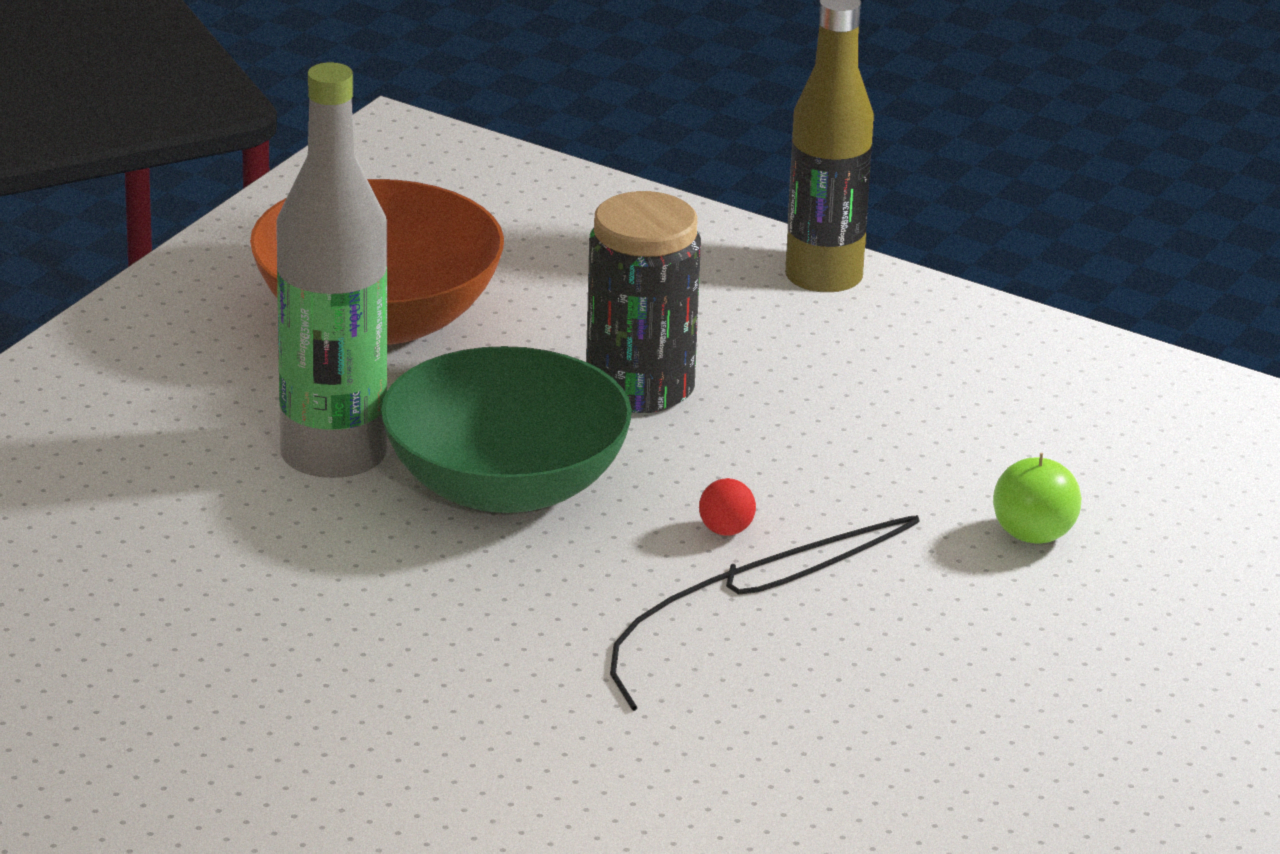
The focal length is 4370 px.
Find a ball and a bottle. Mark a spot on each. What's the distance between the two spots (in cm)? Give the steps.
Ball: at (727, 506), depth ≈ 301.3 cm
Bottle: at (830, 161), depth ≈ 327.1 cm
Gap in the image plane ≈ 26.7 cm
Depth gap = 327.1 − 301.3 = 25.8 cm
Straight-line distance = √(gap in the image plane² + depth gap²) = √(26.7² + 25.8²) = 37.1 cm
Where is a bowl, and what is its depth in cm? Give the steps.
Pixel: (506, 426)
Opposite edges: (385, 429), (627, 429)
Size in pixels = 627 − 385 = 242 px
True size ≈ 17.0 cm
Distance = focal length × true size ÷ size in pixels = 4370 × 17.0 ÷ 242 = 307.0 cm
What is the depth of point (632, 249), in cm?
310.0
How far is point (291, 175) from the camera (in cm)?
346.4
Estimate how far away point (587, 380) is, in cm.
311.5
